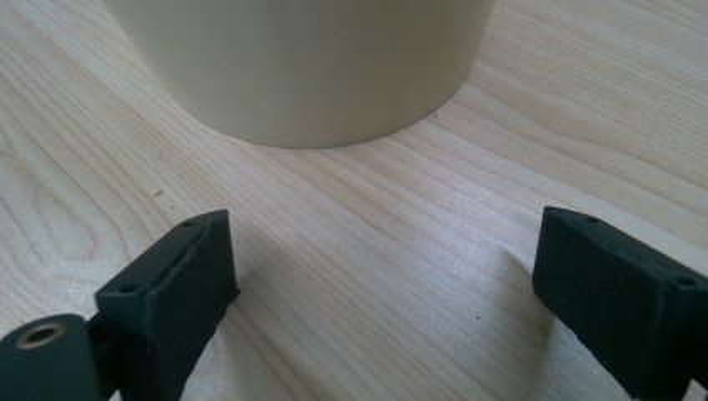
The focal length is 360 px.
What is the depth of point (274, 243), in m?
0.105
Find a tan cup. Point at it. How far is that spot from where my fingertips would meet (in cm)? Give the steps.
Where the fingertips would meet: pixel (381, 221), depth ≈ 11.2 cm
Tan cup: pixel (296, 72), depth ≈ 9.3 cm
Forward = object depth − fingertip depth = 9.3 − 11.2 = -1.9 cm
Right of the fingertips ≈ -2.3 cm
Down from the fingertips ≈ -3.9 cm
Total distance = √(forward² + right² + down²) = √((-1.9)² + (-2.3)² + (-3.9)²) = 4.9 cm
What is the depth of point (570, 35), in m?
0.149
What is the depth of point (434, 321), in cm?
9.5
